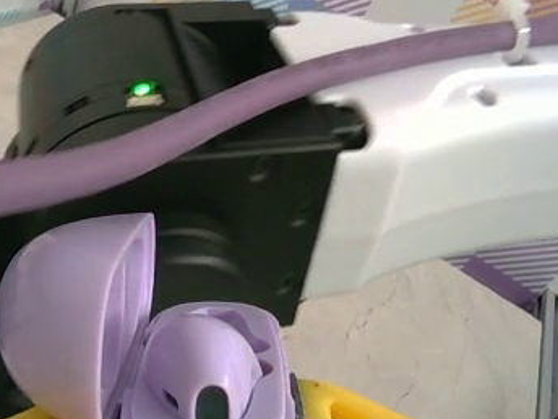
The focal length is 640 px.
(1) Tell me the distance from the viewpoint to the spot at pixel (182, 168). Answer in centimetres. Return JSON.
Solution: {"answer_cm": 11.4}
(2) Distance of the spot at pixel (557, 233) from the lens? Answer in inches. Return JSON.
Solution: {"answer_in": 7.3}
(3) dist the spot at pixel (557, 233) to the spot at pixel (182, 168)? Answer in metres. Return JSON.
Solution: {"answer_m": 0.118}
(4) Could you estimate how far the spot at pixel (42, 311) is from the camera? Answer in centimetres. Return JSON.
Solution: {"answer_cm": 6.6}
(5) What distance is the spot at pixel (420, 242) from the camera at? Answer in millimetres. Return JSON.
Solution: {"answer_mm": 163}
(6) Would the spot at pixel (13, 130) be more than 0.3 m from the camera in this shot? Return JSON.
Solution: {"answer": true}
